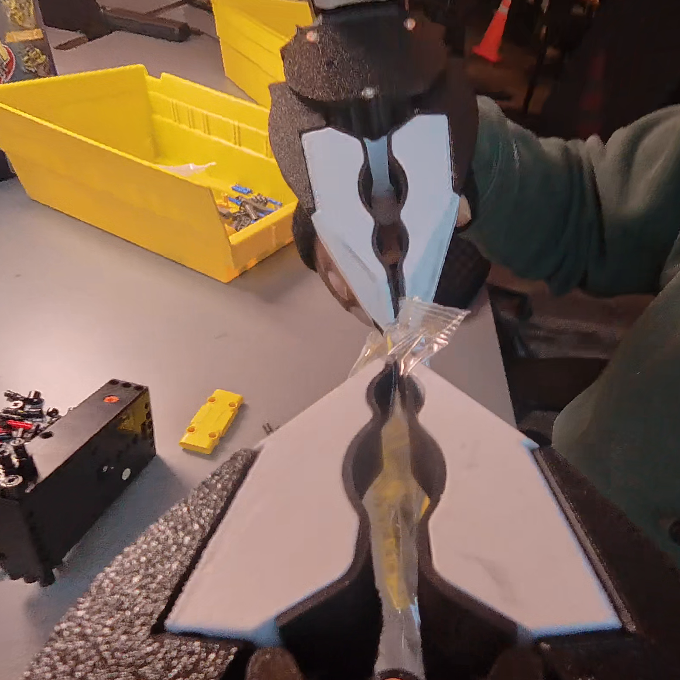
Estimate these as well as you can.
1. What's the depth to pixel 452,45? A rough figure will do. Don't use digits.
two hundred ninety-one centimetres
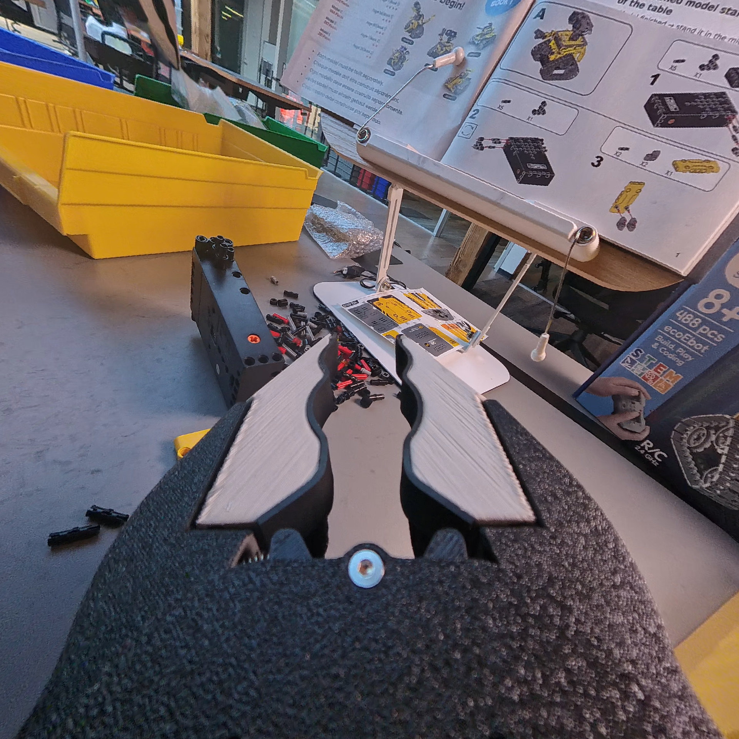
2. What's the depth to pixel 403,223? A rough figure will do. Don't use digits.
four hundred five centimetres
